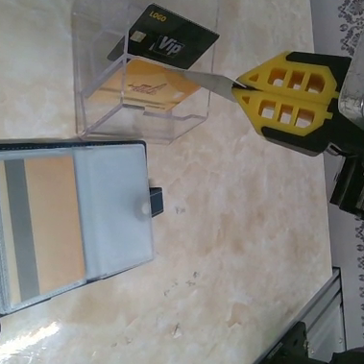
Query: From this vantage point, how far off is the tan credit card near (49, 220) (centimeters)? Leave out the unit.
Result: 24.3
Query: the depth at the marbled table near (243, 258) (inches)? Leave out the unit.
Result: 18.1
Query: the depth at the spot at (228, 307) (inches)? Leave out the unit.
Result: 17.0
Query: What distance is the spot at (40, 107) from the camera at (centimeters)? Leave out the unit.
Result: 25.4
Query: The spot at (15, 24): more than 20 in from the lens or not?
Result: no
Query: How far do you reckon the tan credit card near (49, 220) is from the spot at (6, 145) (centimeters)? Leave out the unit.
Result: 5.4
